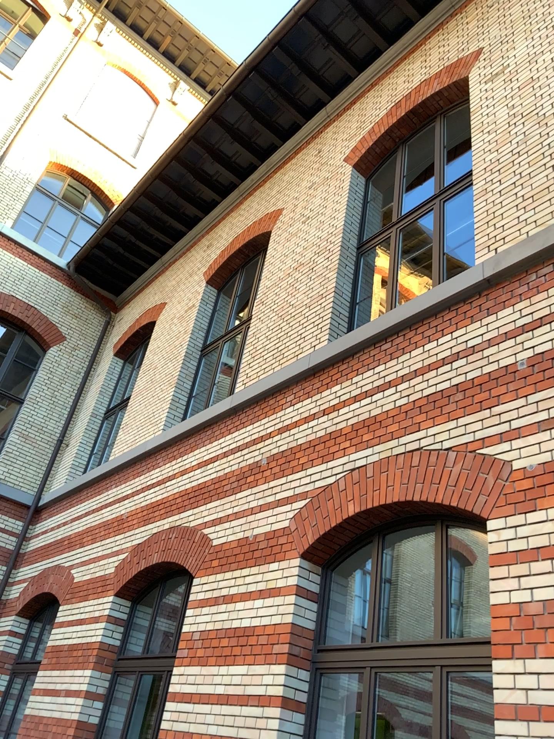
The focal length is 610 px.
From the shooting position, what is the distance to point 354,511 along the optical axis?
15.3 ft

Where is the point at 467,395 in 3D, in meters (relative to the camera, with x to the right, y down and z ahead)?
(1.36, 0.24, 4.36)

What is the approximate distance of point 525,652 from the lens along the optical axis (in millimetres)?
3127

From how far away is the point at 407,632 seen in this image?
166 inches

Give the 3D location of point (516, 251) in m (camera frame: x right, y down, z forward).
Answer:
(1.76, -0.81, 4.47)

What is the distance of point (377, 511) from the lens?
14.9 ft

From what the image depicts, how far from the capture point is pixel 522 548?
3.41 m

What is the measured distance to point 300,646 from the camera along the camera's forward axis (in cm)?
452

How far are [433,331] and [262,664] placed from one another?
2.95 m

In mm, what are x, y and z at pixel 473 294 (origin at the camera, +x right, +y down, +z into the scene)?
(1554, -532, 4828)

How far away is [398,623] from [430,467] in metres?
1.12

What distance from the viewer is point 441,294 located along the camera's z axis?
195 inches

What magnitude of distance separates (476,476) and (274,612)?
200 centimetres

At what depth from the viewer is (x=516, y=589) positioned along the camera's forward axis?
3346 mm

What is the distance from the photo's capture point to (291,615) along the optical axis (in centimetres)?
464
